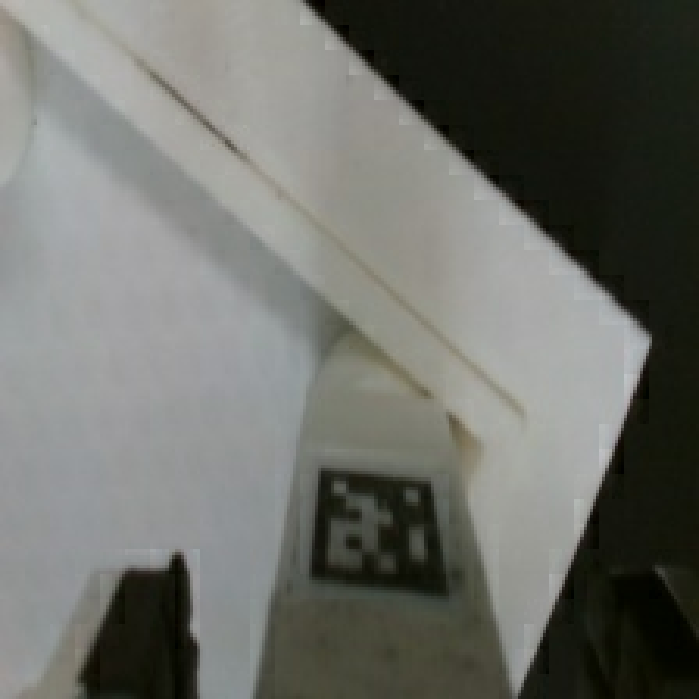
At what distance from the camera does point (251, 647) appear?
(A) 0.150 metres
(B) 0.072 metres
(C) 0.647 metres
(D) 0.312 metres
A
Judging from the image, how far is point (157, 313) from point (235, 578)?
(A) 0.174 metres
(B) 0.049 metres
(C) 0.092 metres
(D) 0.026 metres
B
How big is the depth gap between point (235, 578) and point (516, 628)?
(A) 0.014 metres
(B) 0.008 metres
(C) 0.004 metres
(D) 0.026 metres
D
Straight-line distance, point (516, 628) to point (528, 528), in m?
0.015 metres
